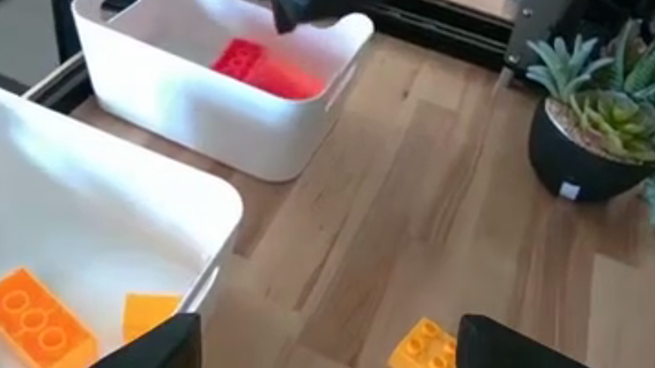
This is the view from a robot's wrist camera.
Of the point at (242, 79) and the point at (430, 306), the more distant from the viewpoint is the point at (242, 79).
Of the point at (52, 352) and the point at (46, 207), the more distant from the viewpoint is the point at (46, 207).
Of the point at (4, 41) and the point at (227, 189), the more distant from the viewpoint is the point at (4, 41).
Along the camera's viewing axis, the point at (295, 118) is 39 centimetres out.
